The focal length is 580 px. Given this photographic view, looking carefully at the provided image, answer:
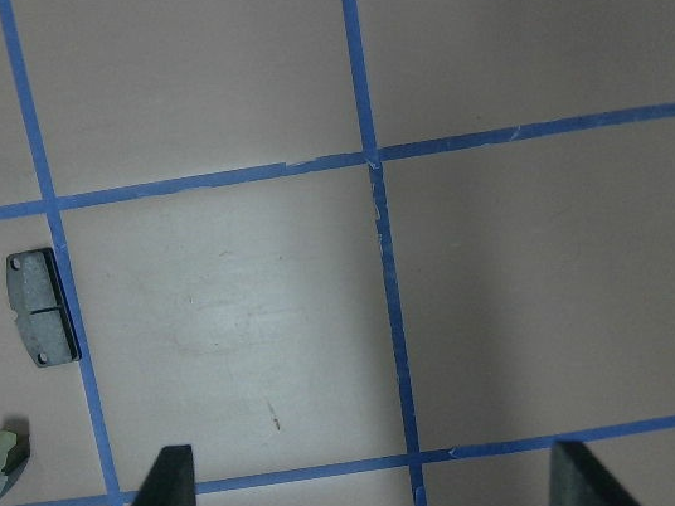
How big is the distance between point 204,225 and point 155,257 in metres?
0.045

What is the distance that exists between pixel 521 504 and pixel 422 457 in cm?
9.0

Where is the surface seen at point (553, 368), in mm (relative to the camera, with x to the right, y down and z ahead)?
(166, 89, 455)

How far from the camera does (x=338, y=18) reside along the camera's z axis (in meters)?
0.408

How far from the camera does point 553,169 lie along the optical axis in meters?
0.428

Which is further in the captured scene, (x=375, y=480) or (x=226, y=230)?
(x=375, y=480)

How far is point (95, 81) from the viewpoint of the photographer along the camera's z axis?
0.413 metres

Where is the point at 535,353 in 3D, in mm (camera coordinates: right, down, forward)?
(152, 77, 453)

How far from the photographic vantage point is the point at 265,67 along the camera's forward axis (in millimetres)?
413

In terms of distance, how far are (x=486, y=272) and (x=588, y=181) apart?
98 millimetres

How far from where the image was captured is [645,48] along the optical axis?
0.415 metres

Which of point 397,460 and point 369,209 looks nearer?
point 369,209

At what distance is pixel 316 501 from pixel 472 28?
1.246 feet

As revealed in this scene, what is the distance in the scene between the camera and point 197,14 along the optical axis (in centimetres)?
40.7

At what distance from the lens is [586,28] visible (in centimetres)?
41.2

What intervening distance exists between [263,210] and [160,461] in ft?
1.005

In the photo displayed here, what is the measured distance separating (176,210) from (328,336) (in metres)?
0.148

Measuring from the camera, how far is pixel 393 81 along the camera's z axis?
416 millimetres

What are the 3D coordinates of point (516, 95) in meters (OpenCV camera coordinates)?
(0.128, -0.113, 0.419)

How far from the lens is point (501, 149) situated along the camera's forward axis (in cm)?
42.6

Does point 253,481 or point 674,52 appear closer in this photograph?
point 674,52
